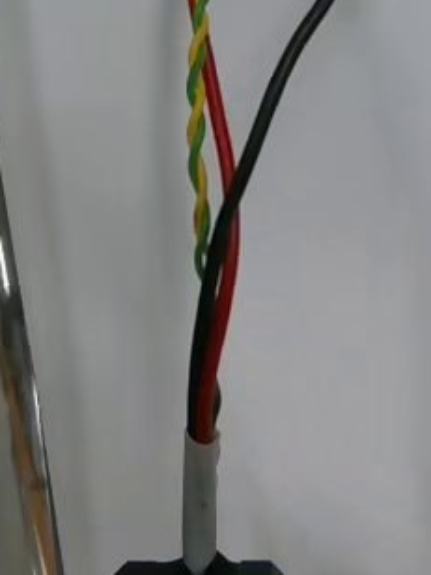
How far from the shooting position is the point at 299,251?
13.9cm

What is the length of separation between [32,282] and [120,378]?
26mm

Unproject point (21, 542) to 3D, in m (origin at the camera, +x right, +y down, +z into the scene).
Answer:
(-0.041, 0.053, 0.157)

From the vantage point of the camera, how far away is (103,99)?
132 millimetres

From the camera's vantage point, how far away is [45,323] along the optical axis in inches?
5.80

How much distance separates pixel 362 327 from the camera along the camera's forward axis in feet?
0.470

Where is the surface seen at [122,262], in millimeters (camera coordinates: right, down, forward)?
(-18, -5, 142)

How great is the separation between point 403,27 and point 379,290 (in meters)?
0.048

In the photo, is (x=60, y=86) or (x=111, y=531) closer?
(x=60, y=86)

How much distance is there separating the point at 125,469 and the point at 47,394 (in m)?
0.023

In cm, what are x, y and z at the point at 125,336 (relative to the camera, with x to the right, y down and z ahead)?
(-1.8, 1.0, 14.7)

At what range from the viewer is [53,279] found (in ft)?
0.473

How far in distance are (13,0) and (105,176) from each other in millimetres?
35

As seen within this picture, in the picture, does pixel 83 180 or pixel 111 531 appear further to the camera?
pixel 111 531

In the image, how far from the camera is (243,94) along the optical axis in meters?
0.130

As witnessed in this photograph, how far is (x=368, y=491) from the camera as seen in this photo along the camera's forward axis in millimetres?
155

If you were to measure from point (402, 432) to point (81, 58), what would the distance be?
0.095 m

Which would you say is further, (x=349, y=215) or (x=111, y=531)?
(x=111, y=531)

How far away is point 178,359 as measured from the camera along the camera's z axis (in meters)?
0.148

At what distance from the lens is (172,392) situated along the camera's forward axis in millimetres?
151
